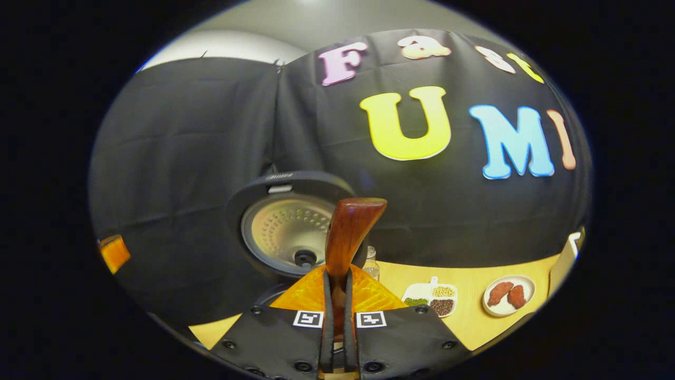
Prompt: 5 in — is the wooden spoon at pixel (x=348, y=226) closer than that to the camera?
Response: yes

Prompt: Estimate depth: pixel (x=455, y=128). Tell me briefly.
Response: 18.2 in.

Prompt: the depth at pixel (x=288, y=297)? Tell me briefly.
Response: Somewhere near 3.2 in.

